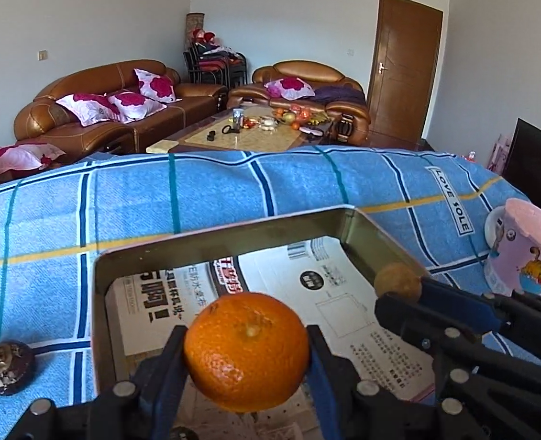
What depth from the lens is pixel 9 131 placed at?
4.976 ft

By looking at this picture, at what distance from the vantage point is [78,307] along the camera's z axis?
172 millimetres

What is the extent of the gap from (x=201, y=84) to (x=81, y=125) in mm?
1861

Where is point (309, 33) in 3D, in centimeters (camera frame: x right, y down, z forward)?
(57.9, -255.7, 339.7)

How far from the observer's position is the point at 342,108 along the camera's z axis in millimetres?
2890

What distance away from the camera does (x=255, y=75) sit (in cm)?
348.7

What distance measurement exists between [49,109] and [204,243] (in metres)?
2.257

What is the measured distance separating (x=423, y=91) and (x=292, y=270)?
14.279ft

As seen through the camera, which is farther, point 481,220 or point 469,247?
point 481,220

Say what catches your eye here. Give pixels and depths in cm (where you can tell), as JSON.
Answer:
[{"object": "shallow metal tray", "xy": [101, 314]}, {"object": "blue checked cloth", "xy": [15, 228], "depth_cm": 18.0}, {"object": "orange mandarin", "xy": [247, 353], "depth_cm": 8.2}, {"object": "brown fruit", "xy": [398, 283], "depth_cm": 13.9}]

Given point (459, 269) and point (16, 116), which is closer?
point (459, 269)

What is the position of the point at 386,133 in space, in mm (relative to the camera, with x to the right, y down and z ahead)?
(1685, -1284, 3915)

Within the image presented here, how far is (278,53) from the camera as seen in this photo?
3.602m

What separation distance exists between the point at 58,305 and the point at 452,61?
170.75 inches

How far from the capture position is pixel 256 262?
0.222m

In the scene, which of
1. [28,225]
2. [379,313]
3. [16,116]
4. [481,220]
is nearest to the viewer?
[379,313]

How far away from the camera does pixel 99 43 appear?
2.160 meters

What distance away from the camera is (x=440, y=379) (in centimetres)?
7.4
